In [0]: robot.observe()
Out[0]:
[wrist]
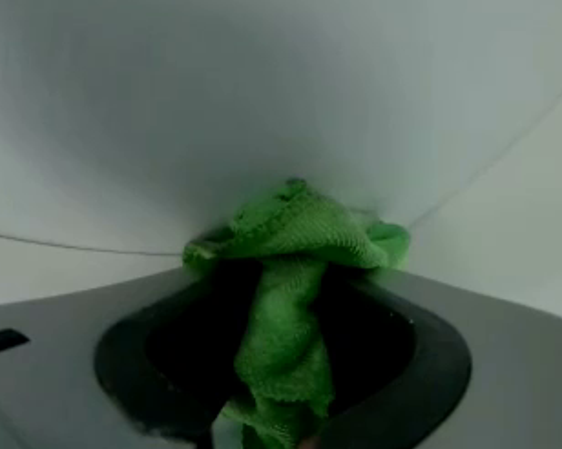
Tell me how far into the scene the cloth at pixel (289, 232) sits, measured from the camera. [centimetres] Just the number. 10
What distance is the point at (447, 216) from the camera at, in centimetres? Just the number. 16
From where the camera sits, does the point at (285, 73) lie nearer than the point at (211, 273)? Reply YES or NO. YES.
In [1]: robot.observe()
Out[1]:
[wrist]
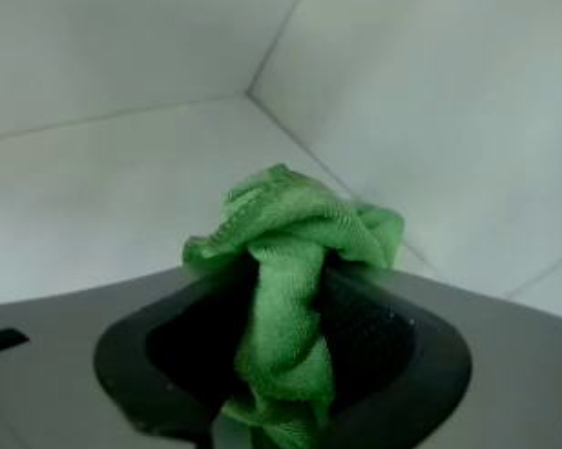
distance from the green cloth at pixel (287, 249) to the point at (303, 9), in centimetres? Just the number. 15
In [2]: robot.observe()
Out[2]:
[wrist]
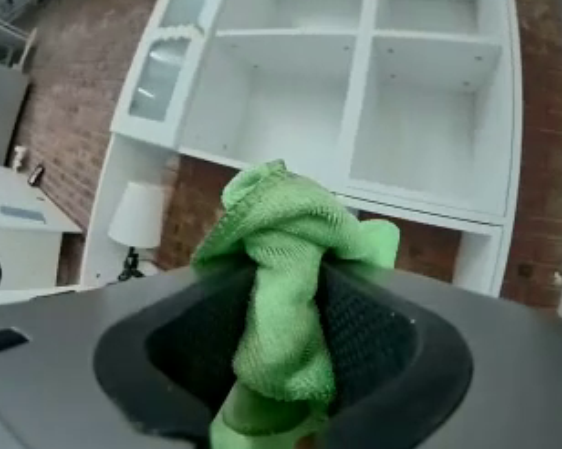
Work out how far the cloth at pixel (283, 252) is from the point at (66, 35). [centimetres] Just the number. 269
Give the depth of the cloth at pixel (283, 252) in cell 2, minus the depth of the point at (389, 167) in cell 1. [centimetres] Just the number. -7
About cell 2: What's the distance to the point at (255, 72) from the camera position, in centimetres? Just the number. 80
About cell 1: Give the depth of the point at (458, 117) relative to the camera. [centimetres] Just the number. 13
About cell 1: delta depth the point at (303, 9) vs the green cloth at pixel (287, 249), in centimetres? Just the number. 4
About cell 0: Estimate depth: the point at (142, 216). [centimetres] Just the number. 9
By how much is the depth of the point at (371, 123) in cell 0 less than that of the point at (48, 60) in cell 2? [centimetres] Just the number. 160
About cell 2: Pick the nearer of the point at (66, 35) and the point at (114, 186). point at (114, 186)
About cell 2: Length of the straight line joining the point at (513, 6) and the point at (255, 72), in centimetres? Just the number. 74
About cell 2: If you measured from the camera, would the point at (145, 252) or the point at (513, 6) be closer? point at (513, 6)
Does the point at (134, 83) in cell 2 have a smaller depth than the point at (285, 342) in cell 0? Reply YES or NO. NO.
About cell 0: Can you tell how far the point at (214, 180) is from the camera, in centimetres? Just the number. 8
